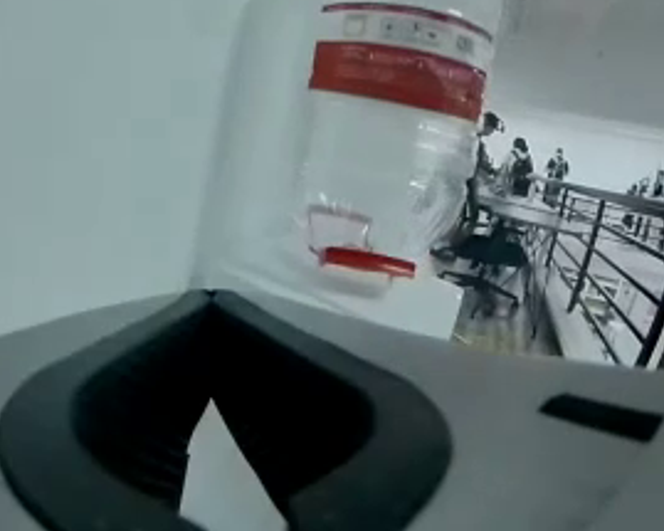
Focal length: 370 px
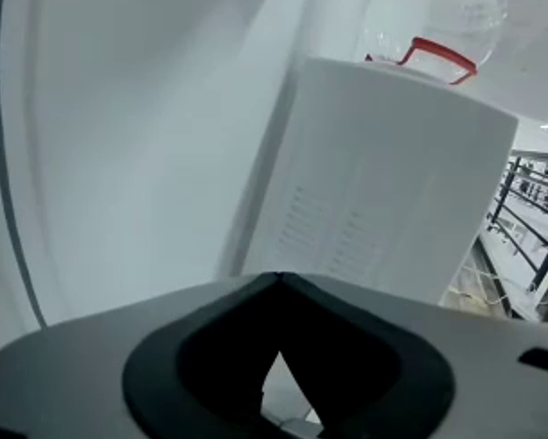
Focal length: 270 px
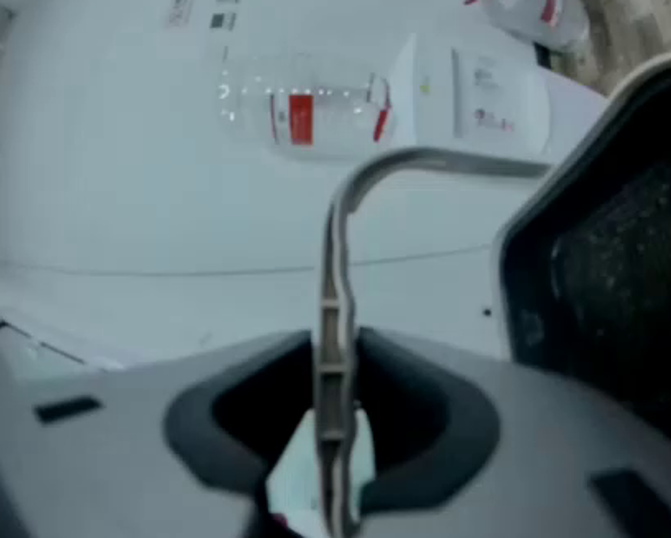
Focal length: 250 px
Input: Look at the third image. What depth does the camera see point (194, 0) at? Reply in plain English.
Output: I'd say 20.3 inches.
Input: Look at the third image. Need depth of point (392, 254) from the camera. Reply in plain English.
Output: Point (392, 254) sits about 32.1 inches away.
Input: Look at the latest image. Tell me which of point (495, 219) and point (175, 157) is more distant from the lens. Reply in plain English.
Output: Probably point (495, 219).
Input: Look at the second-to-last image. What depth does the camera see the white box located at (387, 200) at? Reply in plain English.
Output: It's about 12.0 inches away.
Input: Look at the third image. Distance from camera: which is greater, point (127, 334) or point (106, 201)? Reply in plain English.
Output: Point (127, 334), I'd say.
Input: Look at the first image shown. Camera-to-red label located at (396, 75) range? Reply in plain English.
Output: That's 13.4 inches.
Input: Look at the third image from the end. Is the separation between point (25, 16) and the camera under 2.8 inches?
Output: No
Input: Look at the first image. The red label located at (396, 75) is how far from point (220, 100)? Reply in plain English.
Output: My estimate is 7.5 inches.
